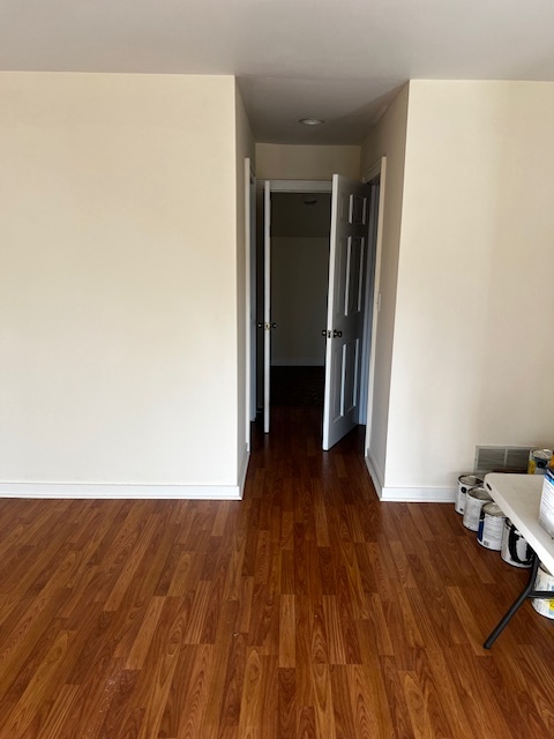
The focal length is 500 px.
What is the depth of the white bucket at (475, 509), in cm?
275.8
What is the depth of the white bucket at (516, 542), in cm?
243.0
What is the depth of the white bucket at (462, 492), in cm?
290.8
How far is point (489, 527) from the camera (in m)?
2.574
